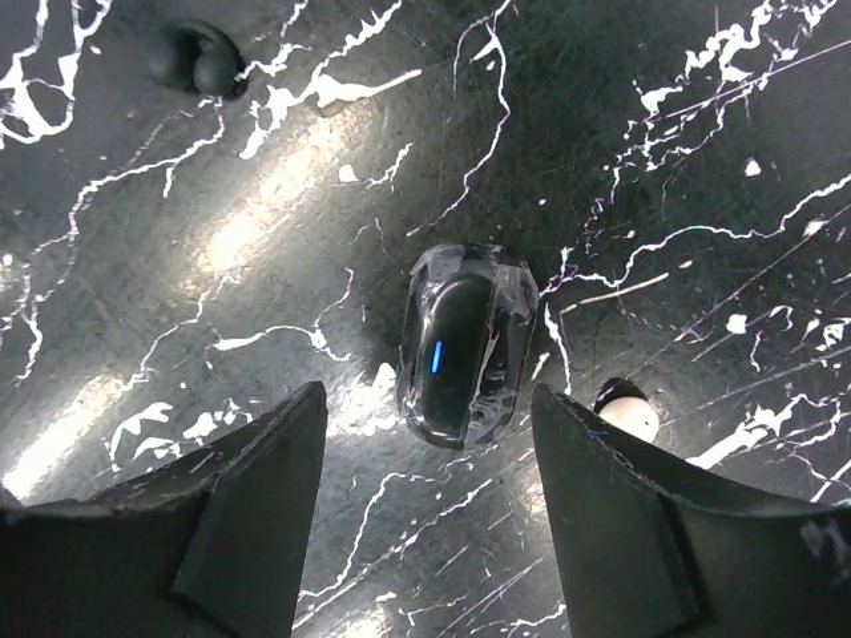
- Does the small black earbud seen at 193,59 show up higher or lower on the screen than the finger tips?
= higher
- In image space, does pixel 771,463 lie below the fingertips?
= yes
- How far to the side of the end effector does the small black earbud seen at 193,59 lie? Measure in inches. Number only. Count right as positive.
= -2.9
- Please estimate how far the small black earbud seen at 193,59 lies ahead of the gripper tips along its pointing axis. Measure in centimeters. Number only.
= 8.7
